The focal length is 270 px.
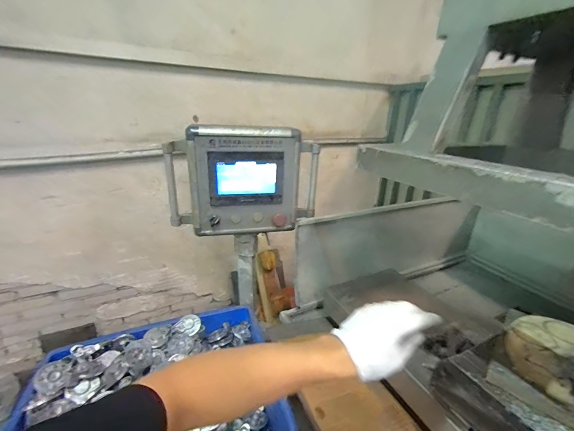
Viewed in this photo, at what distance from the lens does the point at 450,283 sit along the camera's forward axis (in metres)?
0.995

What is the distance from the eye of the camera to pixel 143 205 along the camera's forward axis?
132.5cm

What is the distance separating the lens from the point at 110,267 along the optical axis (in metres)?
1.364

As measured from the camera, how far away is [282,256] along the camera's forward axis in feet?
6.041

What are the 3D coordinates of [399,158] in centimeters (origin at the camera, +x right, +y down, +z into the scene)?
(15.3, -7.8, 37.0)

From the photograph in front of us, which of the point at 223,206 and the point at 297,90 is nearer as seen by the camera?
the point at 223,206

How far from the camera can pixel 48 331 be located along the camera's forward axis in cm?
136.6

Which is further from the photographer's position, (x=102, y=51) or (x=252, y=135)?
(x=102, y=51)

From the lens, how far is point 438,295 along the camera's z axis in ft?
3.093

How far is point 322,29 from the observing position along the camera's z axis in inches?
62.36

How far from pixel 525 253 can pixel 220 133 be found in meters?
1.177

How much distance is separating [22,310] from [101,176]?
74.5cm

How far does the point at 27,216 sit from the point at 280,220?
3.561ft

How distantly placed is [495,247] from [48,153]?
70.49 inches

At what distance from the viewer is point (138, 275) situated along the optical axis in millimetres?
1454

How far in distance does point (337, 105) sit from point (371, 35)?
528mm

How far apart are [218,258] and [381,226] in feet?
3.493

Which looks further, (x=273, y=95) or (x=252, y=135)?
(x=273, y=95)

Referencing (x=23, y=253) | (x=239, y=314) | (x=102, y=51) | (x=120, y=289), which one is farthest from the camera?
(x=120, y=289)

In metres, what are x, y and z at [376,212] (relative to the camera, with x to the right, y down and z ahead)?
(0.274, -0.010, 0.836)

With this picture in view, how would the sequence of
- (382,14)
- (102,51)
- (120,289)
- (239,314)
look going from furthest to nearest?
(382,14) > (120,289) > (102,51) > (239,314)

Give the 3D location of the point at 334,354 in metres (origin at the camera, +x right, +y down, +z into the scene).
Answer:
(0.060, 0.174, 0.341)

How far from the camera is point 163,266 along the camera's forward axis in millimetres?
1488
